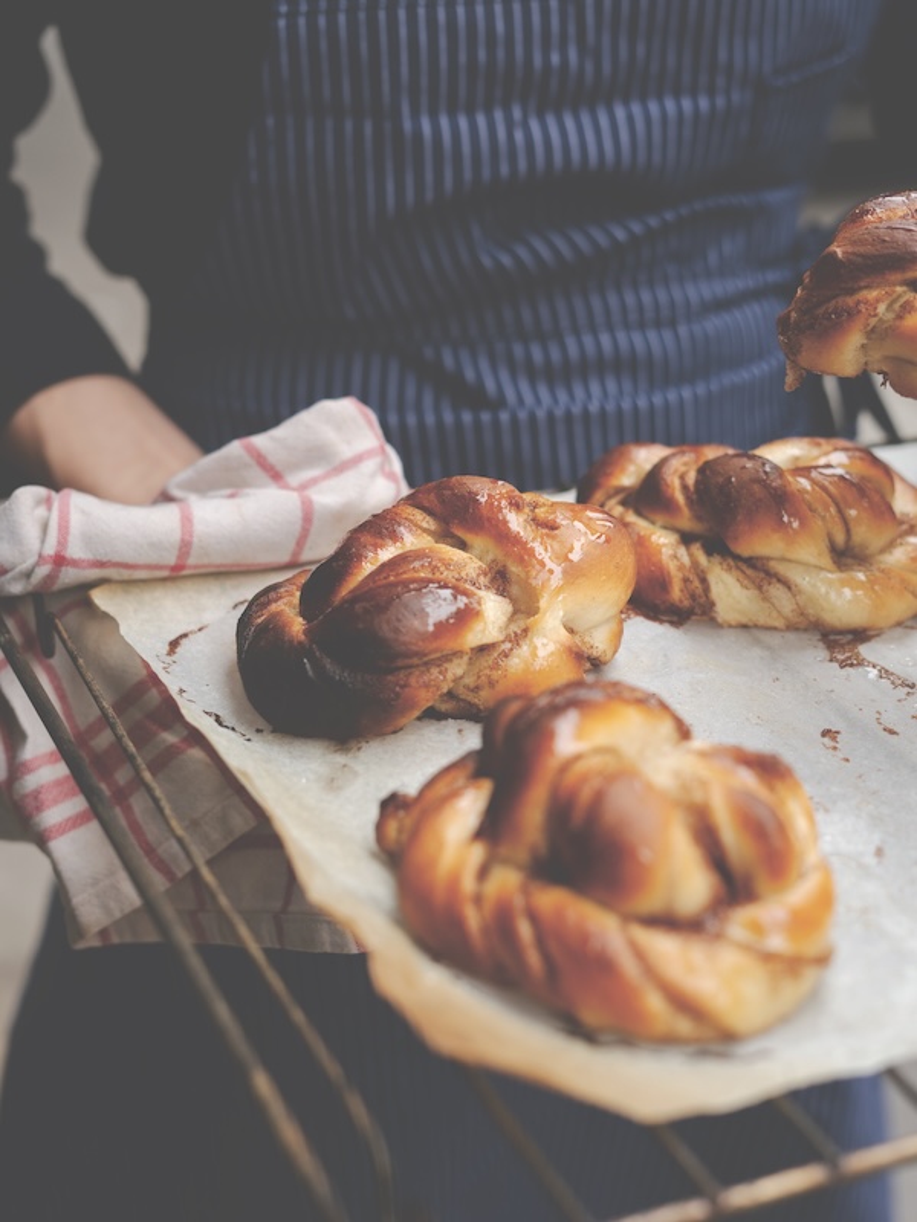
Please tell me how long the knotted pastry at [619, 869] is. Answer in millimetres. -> 115 mm, roughly.
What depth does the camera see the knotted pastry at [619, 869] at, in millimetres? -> 448 mm from the camera.
